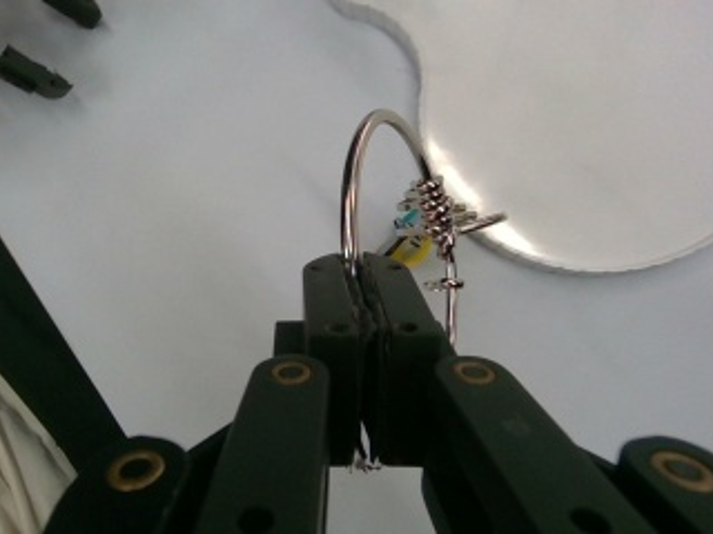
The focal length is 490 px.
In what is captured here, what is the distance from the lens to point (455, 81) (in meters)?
0.267

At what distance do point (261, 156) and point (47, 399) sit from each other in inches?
10.93

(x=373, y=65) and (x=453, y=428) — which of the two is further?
(x=373, y=65)

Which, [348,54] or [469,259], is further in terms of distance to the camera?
[348,54]

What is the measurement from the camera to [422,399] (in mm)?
83

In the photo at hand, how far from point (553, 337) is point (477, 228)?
0.069 meters

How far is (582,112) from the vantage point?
0.843ft

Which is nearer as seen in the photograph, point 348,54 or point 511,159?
point 511,159

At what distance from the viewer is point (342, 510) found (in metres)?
0.263

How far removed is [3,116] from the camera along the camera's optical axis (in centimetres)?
31.8

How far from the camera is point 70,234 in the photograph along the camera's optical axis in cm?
30.2

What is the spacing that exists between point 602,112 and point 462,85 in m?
0.071

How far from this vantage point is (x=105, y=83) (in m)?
0.310

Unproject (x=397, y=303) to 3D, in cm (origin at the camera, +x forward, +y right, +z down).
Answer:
(9.1, 0.7, 0.7)

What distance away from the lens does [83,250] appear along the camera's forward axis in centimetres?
30.0

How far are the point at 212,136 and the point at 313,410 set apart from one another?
10.51 inches

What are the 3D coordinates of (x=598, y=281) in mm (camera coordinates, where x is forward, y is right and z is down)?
(259, 122, 7)
